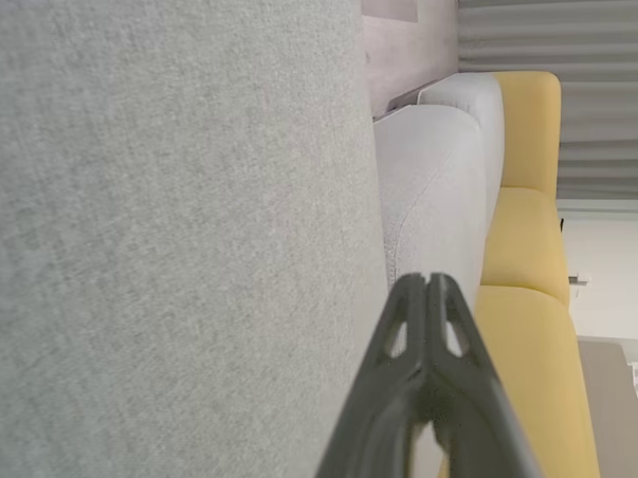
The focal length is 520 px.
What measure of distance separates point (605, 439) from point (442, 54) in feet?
7.096

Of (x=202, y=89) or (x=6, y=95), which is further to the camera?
(x=202, y=89)

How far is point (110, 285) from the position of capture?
0.154 m

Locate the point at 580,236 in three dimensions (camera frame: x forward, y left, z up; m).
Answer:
(2.838, -1.535, 0.020)

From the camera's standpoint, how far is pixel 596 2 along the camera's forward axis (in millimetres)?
3053

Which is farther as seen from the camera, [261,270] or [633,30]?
[633,30]

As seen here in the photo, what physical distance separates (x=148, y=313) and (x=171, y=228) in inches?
1.06

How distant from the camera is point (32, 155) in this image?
13.3 cm

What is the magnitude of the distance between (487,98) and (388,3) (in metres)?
0.507

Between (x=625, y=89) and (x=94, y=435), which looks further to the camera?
(x=625, y=89)

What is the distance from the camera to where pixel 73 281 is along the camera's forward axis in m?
0.143

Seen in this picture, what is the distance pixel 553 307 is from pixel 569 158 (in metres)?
2.277

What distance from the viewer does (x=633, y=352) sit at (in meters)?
1.810

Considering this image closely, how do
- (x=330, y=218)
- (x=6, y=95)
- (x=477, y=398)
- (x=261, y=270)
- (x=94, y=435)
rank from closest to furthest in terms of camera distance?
(x=477, y=398)
(x=6, y=95)
(x=94, y=435)
(x=261, y=270)
(x=330, y=218)

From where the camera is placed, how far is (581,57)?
3192 millimetres

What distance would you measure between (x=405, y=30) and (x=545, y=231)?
102.0 cm

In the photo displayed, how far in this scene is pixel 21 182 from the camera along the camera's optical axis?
0.429 ft

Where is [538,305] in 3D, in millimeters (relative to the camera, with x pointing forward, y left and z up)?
(1557, -695, -211)

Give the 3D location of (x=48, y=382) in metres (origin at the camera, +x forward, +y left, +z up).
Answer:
(0.138, 0.065, -0.035)

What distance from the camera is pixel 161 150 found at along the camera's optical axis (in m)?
0.169

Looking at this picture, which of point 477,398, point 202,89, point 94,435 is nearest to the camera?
point 477,398

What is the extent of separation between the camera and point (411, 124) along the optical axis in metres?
1.188

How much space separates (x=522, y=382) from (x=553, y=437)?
0.191 meters
